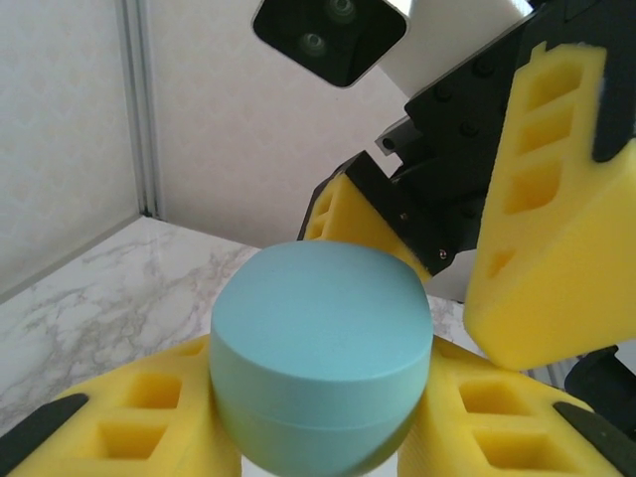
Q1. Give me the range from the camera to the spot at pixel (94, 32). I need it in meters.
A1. 0.597 m

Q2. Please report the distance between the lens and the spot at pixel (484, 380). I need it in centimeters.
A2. 6.6 cm

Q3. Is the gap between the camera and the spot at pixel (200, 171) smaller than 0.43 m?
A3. No

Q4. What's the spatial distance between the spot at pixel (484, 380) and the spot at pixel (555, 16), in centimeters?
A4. 8.2 cm

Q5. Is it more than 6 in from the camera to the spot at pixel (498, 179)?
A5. No

